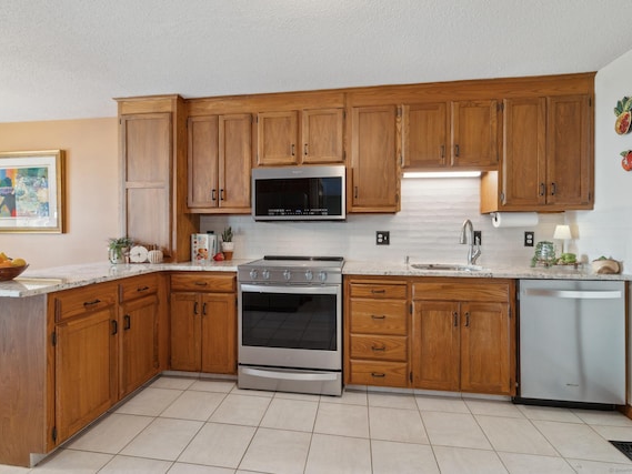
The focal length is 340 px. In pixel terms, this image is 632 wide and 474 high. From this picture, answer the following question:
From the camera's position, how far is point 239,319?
103 inches

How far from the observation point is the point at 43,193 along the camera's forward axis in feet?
11.5

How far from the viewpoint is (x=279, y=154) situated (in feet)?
9.50

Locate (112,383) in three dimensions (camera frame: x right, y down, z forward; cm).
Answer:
(-131, 94, 215)

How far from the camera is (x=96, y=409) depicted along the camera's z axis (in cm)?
200

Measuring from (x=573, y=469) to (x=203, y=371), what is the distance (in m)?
2.40

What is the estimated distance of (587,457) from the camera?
1.78m

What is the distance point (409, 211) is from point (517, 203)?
82 cm

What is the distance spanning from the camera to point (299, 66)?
2.39 m

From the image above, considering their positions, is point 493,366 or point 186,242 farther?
point 186,242

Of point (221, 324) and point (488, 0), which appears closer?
point (488, 0)

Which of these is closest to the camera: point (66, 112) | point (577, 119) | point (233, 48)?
point (233, 48)

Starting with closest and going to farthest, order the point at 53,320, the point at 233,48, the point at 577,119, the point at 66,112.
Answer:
the point at 53,320 < the point at 233,48 < the point at 577,119 < the point at 66,112

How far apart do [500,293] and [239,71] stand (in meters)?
2.45

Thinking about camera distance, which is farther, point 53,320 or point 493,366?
point 493,366

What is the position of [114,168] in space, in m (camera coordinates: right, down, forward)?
(-2.07, -0.71, 3.43)

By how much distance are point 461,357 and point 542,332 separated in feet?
1.81

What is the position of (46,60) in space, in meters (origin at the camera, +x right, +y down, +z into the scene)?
(-1.85, -1.21, 2.29)

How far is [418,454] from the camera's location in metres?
1.81

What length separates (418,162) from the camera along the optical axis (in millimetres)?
2723

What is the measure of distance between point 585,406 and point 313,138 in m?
2.75

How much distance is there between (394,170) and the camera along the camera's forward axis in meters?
2.75

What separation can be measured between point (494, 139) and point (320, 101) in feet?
4.66
